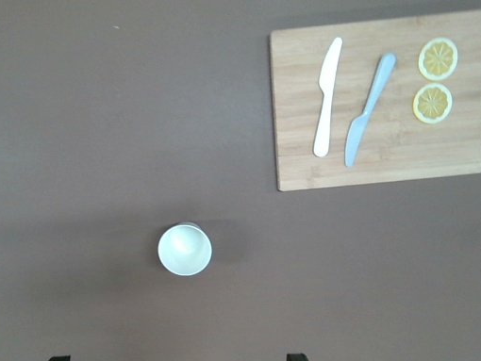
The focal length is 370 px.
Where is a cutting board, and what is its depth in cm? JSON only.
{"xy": [380, 141], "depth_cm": 56.6}
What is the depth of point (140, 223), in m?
0.604
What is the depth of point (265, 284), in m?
0.624
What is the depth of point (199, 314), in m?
0.634
